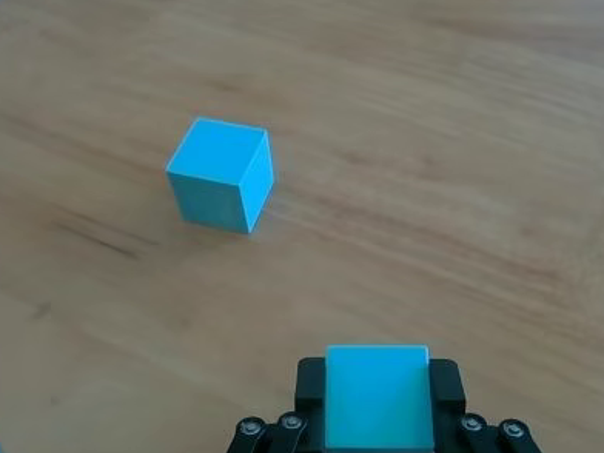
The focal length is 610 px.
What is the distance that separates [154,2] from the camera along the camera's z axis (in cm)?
35.4

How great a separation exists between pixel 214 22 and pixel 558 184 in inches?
8.00

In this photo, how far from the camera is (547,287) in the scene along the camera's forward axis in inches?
8.69

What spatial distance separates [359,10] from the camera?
0.34 meters

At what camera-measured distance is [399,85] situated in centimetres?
29.6

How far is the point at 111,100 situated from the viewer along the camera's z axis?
30.3 cm

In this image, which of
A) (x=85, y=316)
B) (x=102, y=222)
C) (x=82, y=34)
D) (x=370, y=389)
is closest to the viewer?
(x=370, y=389)

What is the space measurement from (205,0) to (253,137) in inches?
6.06

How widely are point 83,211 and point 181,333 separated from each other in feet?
0.25

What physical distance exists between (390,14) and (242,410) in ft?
0.76

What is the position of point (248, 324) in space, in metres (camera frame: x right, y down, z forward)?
(-0.019, 0.035, 0.221)

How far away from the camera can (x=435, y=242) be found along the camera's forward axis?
23.7 cm

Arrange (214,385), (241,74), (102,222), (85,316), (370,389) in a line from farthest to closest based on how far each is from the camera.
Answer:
(241,74) → (102,222) → (85,316) → (214,385) → (370,389)

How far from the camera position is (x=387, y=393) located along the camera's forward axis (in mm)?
162

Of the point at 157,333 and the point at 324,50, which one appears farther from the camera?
the point at 324,50

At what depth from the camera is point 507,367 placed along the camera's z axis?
203 mm

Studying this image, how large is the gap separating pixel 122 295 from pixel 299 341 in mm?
70

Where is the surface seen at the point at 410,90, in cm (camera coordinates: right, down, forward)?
(5.3, -6.7, 29.3)

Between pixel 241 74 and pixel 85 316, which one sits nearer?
pixel 85 316

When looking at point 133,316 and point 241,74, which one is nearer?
point 133,316

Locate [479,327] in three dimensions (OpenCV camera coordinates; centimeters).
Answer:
(6.4, 3.6, 21.3)

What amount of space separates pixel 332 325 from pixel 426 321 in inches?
1.34

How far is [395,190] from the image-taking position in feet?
0.84
